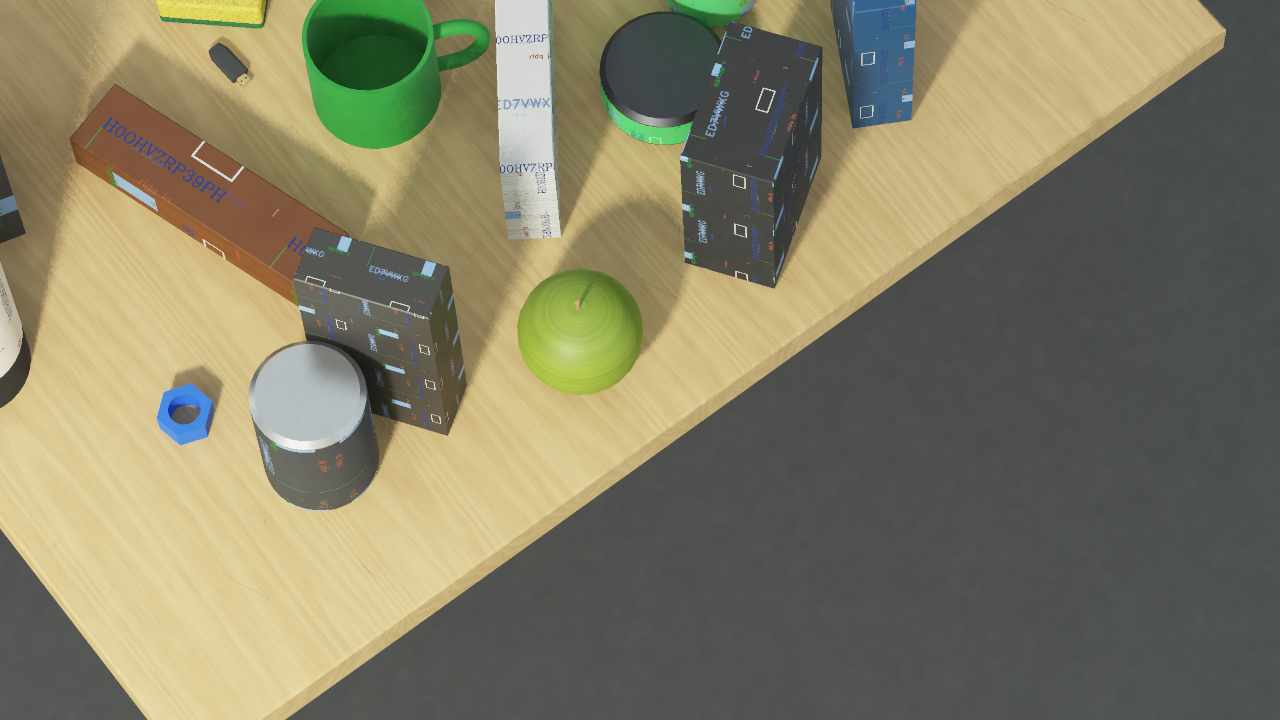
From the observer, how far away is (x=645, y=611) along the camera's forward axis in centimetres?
389.3

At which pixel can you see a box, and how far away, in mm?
[527,118], 3262 mm

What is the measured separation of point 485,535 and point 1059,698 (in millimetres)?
742

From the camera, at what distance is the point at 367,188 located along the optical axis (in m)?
3.358

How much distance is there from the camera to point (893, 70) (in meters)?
3.296

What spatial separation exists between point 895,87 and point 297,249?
0.401 metres

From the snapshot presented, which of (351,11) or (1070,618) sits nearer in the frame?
(351,11)

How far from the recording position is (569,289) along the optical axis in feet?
10.646

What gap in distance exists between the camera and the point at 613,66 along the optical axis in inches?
131.88

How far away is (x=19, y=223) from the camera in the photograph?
333.5 cm

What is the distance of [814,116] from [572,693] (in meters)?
0.743

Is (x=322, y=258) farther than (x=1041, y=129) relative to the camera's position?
No

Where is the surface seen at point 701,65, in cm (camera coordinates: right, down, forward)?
(4.0, -19.3, 334.8)

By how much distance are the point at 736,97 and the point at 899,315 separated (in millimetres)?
810

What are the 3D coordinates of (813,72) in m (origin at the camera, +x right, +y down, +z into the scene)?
(0.109, -0.180, 3.207)

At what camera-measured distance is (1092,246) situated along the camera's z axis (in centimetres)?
400.5

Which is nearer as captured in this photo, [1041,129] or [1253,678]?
[1041,129]

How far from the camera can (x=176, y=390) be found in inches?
129.35
